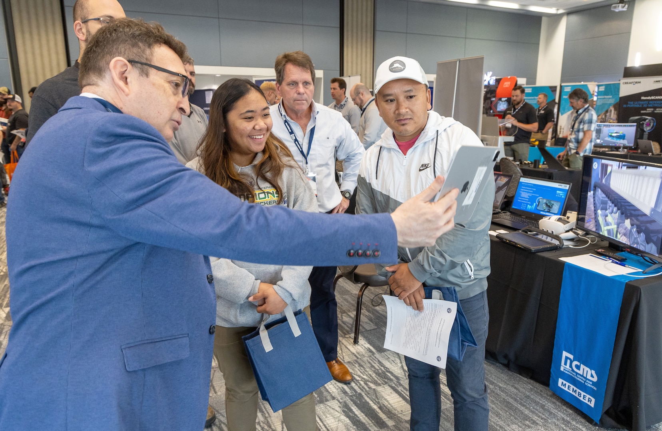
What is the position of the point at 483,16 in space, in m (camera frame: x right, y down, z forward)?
(4.03, -5.27, 11.43)

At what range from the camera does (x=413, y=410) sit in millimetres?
1743

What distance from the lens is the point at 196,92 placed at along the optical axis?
8477 mm

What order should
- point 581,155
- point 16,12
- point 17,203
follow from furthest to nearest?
point 16,12 > point 581,155 > point 17,203

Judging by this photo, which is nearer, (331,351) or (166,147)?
(166,147)

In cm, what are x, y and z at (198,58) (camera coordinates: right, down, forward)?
(-266, -315, 866)

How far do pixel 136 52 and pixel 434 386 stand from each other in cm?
154

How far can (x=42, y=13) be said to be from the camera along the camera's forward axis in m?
7.70

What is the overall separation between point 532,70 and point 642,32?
2635mm

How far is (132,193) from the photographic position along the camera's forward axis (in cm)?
68

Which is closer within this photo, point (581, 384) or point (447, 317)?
point (447, 317)

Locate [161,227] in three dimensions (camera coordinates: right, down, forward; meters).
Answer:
(-0.27, 0.02, 0.69)

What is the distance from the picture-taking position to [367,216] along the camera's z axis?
0.79 metres

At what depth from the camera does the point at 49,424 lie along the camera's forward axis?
794mm

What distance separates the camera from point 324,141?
2611 millimetres

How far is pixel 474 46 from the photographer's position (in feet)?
37.6

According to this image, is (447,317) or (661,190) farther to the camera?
(661,190)

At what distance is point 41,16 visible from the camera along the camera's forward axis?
7.70 m

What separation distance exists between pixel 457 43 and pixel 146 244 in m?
11.9

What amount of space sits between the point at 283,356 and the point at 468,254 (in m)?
0.75

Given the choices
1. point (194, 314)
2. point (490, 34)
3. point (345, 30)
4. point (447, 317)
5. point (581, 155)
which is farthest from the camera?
point (490, 34)

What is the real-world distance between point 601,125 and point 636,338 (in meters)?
5.91

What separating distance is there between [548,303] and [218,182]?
1.76 meters
